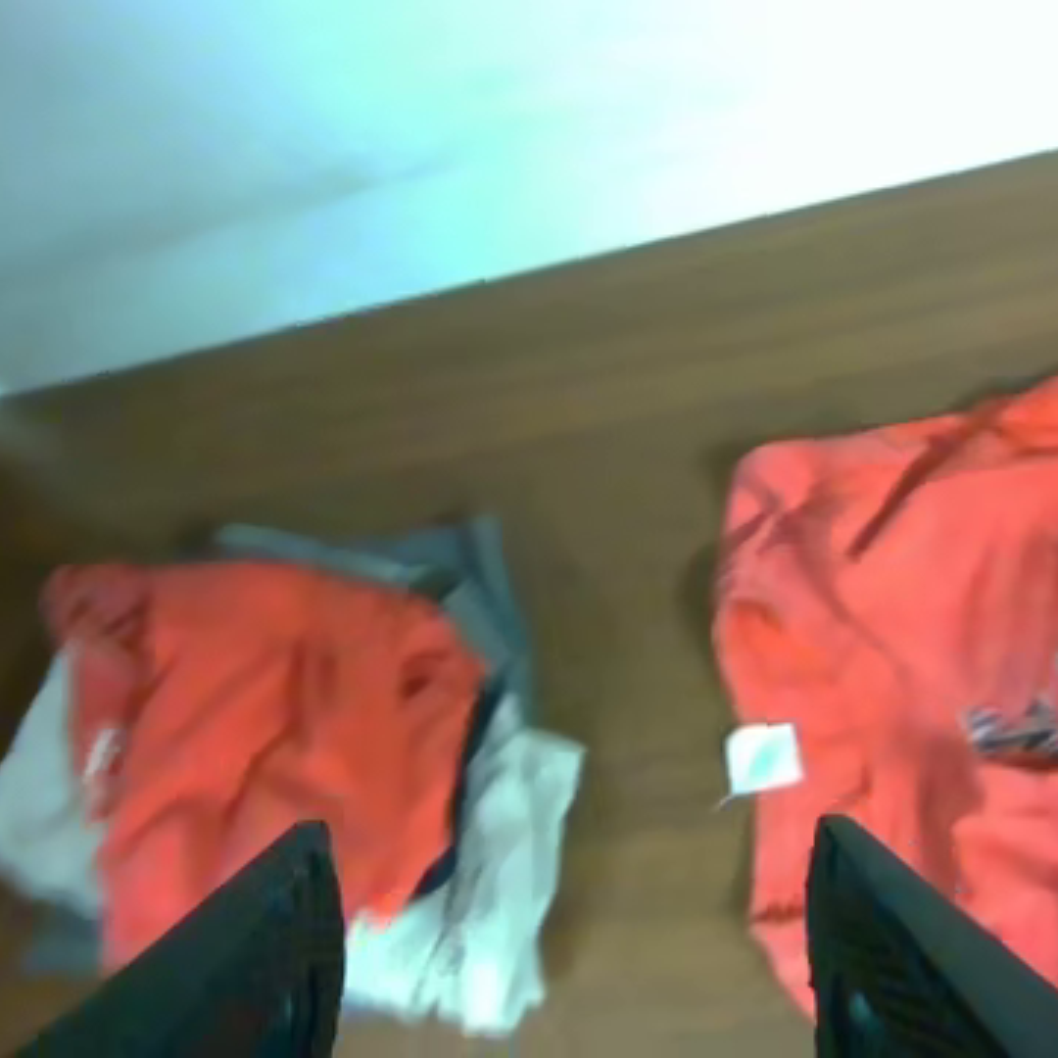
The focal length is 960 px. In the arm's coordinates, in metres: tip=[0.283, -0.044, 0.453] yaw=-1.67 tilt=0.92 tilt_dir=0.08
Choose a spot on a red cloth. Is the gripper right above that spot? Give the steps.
Red cloth: pixel (274, 689)
Spot straight below the gripper: (768, 960)
Error right in the picture ≈ -0.240 m
Error up in the picture ≈ 0.127 m
Picture right, in the arm's axes = (cos(yaw), sin(yaw)) = (cos(-1.67), sin(-1.67)) = (-0.099, -0.995)
Picture up, in the arm's axes = (-sin(yaw), cos(yaw)) = (0.995, -0.099)
Move = error right × picture right + error up × picture up = -0.240 × (-0.099, -0.995) + 0.127 × (0.995, -0.099) = (0.150, 0.226) m
Goal = tip + move = (0.283, -0.044) + (0.150, 0.226) = (0.433, 0.182) m
Distance to move = √(0.150² + 0.226²) = 0.271 m
Lined up (within 0.02 m)? 0.271 ≥ 0.02, so no
